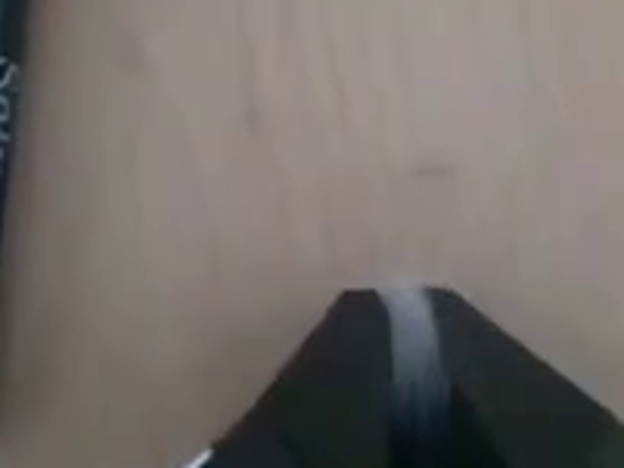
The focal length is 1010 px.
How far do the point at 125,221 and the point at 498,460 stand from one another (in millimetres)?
56

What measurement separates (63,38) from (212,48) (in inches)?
0.68

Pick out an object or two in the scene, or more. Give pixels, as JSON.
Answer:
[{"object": "thin silver stick", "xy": [398, 367]}]

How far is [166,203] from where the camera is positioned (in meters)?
0.113

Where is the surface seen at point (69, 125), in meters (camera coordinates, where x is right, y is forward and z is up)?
(-0.028, 0.114, 0.012)

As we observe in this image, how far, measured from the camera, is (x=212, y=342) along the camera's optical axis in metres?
0.111

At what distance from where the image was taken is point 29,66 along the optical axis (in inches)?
4.51

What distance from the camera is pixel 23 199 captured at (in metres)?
0.113

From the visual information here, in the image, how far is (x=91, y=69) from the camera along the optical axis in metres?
0.114

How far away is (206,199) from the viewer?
11.3cm

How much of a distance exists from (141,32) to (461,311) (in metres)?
0.048

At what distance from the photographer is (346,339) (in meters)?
0.094

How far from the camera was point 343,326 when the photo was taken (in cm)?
9.7

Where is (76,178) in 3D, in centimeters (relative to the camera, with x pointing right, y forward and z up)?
(-2.7, 11.3, 0.6)

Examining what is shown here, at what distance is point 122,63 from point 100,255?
0.072ft
